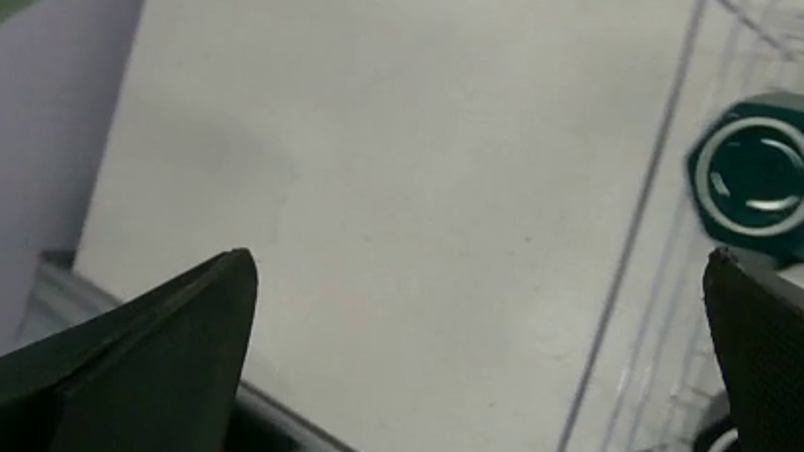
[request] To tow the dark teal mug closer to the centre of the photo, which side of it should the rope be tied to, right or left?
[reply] left
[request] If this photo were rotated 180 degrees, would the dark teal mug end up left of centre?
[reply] yes
